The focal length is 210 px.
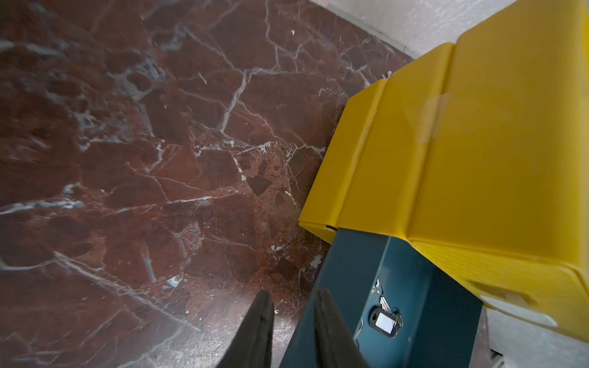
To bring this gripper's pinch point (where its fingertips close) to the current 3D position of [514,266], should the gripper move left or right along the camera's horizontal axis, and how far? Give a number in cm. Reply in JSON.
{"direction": "right", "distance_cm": 11.4}

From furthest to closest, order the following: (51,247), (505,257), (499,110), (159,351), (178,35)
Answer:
(178,35) → (159,351) → (51,247) → (499,110) → (505,257)

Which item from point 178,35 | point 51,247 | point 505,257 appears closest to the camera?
point 505,257

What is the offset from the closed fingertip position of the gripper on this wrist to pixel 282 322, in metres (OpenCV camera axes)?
(-0.013, 0.113, 0.163)

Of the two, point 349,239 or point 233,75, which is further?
point 233,75

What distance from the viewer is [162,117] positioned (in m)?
0.21

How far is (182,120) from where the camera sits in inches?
8.55

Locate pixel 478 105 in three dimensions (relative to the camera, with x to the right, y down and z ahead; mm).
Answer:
(135, -53, 150)

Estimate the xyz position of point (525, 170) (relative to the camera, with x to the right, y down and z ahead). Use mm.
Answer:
(125, -6, 110)

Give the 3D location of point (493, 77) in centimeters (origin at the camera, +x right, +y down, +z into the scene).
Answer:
(14.7, -7.2, 15.1)

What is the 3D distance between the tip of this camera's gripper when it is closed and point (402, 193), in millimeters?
116

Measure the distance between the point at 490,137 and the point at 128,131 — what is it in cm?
28.9

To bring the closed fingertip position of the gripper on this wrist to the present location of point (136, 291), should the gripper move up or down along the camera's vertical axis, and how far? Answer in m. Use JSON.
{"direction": "down", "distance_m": 0.042}

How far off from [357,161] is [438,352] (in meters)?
0.23

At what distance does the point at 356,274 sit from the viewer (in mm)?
163

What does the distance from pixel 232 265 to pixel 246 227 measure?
0.04m

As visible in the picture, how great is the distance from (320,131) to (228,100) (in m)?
0.14

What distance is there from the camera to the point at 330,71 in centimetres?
32.8

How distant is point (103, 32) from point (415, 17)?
0.50 meters

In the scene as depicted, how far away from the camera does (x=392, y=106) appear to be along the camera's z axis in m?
0.23

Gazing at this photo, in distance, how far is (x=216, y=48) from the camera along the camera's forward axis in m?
0.24

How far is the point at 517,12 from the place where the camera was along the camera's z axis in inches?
6.36

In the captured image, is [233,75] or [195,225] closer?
[195,225]

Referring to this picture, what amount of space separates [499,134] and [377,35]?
0.38m

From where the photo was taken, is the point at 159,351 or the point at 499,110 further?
the point at 159,351

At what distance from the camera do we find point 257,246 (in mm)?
249

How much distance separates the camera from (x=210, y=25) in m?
0.24
